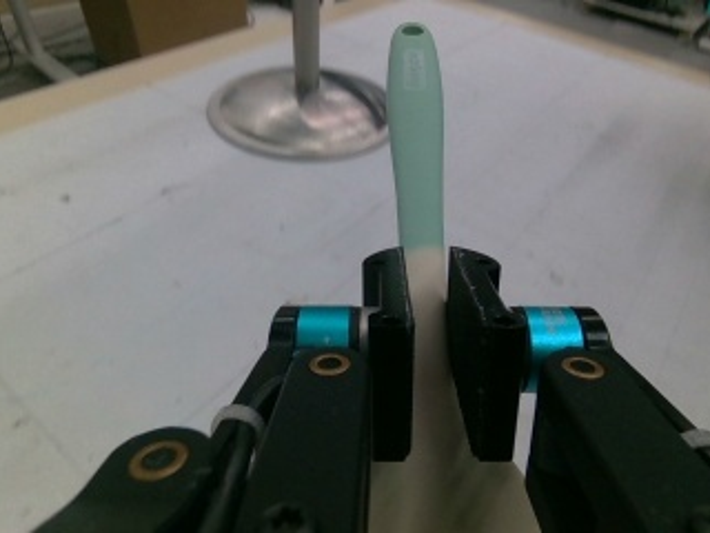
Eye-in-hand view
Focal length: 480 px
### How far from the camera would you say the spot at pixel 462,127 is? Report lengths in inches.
15.1 inches.

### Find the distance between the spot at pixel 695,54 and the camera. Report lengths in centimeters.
Its depth is about 236.6 centimeters.

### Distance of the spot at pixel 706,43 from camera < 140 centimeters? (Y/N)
N

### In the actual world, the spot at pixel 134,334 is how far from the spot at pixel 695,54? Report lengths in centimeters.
About 304.5 centimeters.

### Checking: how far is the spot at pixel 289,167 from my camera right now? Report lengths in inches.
Close to 12.8 inches.

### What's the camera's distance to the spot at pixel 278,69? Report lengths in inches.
Close to 16.4 inches.

